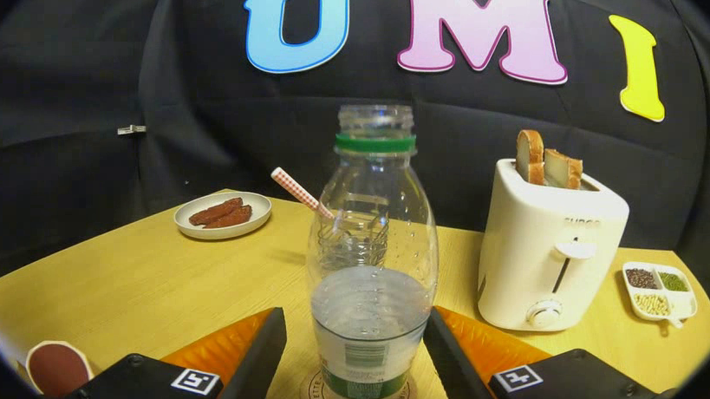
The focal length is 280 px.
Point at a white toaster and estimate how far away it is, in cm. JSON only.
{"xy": [555, 227], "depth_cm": 17.3}
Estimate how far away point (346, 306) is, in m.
0.10
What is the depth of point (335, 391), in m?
0.13
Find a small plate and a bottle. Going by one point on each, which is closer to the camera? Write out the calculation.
Small plate: at (250, 199), depth: about 58.2 cm
Bottle: at (374, 242), depth: about 9.4 cm
Comparison: 9.4 < 58.2
Answer: bottle
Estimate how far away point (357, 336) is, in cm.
10.1
